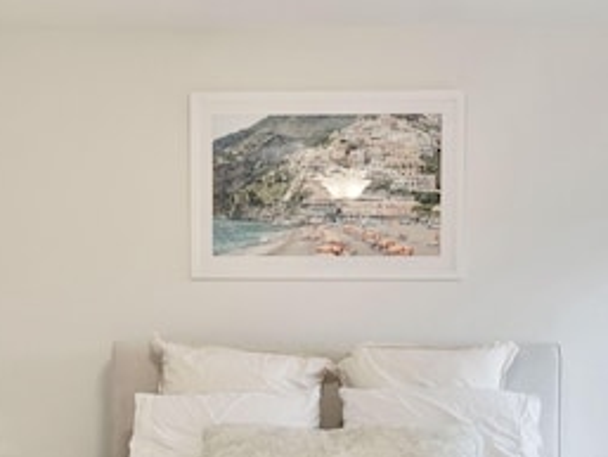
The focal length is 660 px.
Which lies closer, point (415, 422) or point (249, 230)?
point (415, 422)

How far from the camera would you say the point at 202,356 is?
2500 millimetres

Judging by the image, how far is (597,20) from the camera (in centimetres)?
281

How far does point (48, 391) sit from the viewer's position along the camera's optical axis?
2.78 meters

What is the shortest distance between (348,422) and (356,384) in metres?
0.22

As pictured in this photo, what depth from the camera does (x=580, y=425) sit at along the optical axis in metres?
2.63

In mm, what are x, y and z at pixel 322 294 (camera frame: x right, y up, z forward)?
(84, -294, 2785)

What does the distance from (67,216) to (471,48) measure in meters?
1.85

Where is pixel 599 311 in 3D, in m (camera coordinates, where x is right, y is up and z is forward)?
(1.24, -0.36, 2.71)

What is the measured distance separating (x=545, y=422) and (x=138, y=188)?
1.96 meters

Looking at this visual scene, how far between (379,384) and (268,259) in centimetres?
75

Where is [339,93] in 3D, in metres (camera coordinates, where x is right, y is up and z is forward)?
(0.15, 0.54, 2.89)

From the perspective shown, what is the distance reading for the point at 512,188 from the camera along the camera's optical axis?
2812 millimetres

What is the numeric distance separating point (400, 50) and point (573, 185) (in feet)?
3.01

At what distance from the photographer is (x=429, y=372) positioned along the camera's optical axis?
2404 millimetres

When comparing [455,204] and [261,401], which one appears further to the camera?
[455,204]

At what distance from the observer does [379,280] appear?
278cm

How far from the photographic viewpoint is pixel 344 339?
275 cm

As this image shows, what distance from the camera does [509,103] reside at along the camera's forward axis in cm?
286

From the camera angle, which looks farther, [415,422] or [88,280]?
[88,280]

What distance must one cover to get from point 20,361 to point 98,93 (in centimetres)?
119
